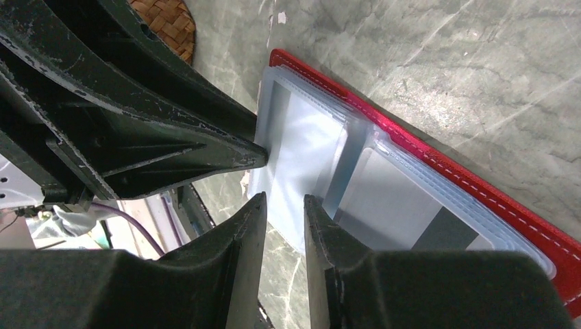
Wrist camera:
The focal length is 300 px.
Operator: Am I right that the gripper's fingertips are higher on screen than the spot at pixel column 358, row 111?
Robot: no
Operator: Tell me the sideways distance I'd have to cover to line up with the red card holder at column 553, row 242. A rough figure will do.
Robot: 0.08 m to the right
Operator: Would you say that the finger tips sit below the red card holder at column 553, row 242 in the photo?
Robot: no
